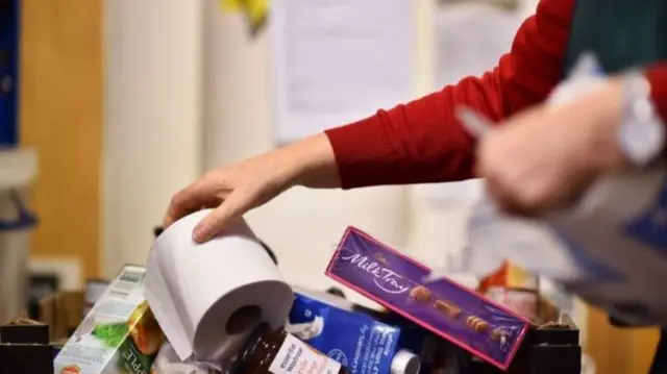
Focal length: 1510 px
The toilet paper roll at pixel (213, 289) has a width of 0.129 metres.
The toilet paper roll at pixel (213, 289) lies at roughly 1.281 metres from the camera.
